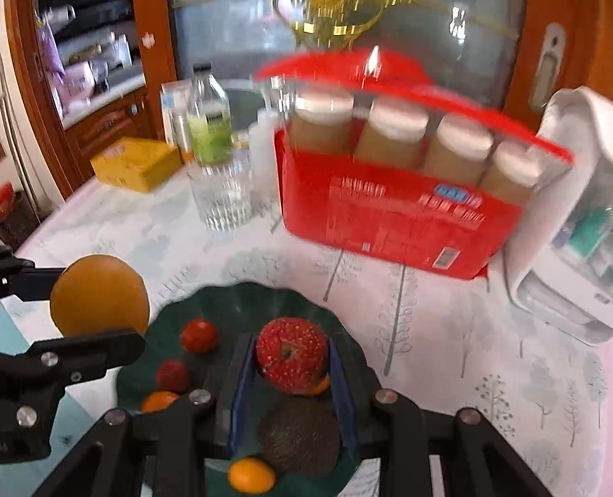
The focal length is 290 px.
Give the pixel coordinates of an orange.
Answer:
[321, 385]

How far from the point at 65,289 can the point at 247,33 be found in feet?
1.654

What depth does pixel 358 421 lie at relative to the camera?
68 mm

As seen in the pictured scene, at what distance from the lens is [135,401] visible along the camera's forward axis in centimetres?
20.4

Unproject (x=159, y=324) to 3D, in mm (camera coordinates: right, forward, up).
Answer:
(-150, 257, -76)

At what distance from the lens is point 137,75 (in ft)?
3.792

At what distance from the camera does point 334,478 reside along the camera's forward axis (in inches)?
6.83

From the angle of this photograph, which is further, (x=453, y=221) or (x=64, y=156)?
(x=64, y=156)

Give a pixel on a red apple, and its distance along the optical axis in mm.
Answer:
(291, 353), 100 mm

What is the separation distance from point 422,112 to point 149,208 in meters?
0.411

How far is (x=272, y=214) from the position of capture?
0.410 meters

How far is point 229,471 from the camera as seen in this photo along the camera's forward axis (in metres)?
0.181

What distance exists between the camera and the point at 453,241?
0.293m

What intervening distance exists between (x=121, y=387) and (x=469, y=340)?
1.237ft

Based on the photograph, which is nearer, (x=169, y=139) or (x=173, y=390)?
(x=173, y=390)

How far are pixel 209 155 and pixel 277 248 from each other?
222 millimetres

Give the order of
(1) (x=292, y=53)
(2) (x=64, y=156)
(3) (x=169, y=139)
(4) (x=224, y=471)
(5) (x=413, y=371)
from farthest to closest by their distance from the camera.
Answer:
(2) (x=64, y=156), (3) (x=169, y=139), (1) (x=292, y=53), (5) (x=413, y=371), (4) (x=224, y=471)

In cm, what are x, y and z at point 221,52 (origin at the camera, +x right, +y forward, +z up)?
(-15.3, 42.9, 37.3)

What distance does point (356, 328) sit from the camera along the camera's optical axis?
0.294 metres
